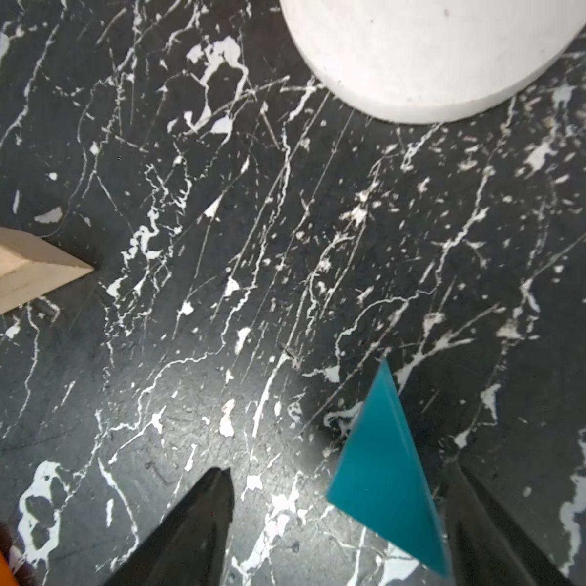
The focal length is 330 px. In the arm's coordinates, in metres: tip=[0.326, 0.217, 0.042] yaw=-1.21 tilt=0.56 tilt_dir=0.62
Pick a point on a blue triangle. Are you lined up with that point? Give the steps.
Blue triangle: at (379, 489)
Going straight down, the gripper lands at: (341, 480)
Error right in the image: about 0.010 m
Error up in the image: about -0.001 m
Image right, in the arm's axes = (cos(yaw), sin(yaw)) = (cos(-1.21), sin(-1.21)) = (0.353, -0.936)
Image up, in the arm's axes = (-sin(yaw), cos(yaw)) = (0.936, 0.353)
Move = error right * image right + error up * image up = 0.010 * (0.353, -0.936) + (-0.001) * (0.936, 0.353) = (0.003, -0.010) m
Goal = tip + move = (0.326, 0.217) + (0.003, -0.010) = (0.329, 0.207) m
Length of the move = sqrt(0.003^2 + (-0.010)^2) = 0.010 m
Lined up (within 0.02 m)? 0.010 < 0.02, so yes
